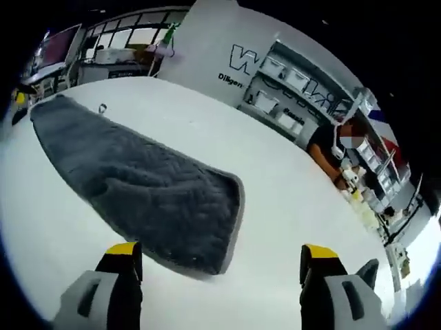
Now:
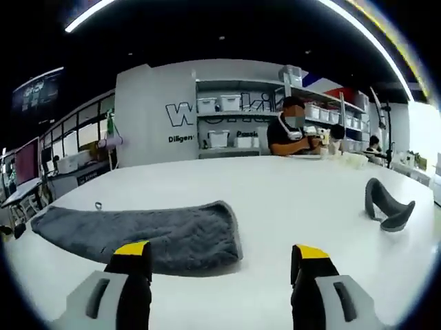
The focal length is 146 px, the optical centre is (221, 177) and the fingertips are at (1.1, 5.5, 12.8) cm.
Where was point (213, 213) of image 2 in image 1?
[221, 186]
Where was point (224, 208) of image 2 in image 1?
[237, 189]
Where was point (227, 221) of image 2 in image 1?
[231, 209]
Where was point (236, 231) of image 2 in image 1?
[235, 231]
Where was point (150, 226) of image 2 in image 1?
[140, 161]
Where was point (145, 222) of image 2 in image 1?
[137, 153]
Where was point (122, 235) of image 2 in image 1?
[104, 158]
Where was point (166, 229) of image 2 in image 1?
[155, 176]
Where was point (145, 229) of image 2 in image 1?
[133, 164]
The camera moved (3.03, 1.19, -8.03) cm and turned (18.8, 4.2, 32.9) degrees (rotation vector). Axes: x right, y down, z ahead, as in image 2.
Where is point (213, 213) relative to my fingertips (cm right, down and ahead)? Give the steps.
Match in image 1: (221, 186)
Lens distortion: small
With the camera's turn undone = (221, 186) rotated by (-18.8, -4.2, -32.9) degrees = (230, 236)
Parallax in y = 236 - 213 = 23 px
Pixels from centre = 236 - 177 = 59 px
Depth = (focal length × move down - pixels from centre × move ahead) / parallax = (146 × 1.19 - 59 × (-8.03)) / 23 = (173.74 - (-473.77)) / 23 = 647.51 / 23 = 28.2 cm
Right of the camera ≈ -1.7 cm
Down from the camera ≈ 7.2 cm
From the fingertips = (right, down, depth) - fingertips = (-1.7, 7.2, 28.2) - (1.1, 5.5, 12.8) = (-2.8, 1.7, 15.4) cm
Is that point where the fingertips would close? no
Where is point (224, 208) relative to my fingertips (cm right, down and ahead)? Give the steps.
Match in image 1: (237, 189)
Lens distortion: small
With the camera's turn undone = (237, 189) rotated by (-18.8, -4.2, -32.9) degrees = (246, 229)
Parallax in x = 246 - 224 = 22 px
Pixels from centre = 246 - 221 = 25 px
Depth = (focal length × move right - pixels from centre × move ahead) / parallax = (146 × 3.03 - 25 × (-8.03)) / 22 = (442.38 - (-200.75)) / 22 = 643.13 / 22 = 29.2 cm
Right of the camera ≈ 0.6 cm
Down from the camera ≈ 6.4 cm
From the fingertips = (right, down, depth) - fingertips = (0.6, 6.4, 29.2) - (1.1, 5.5, 12.8) = (-0.5, 0.9, 16.4) cm
Is that point where the fingertips would close? no
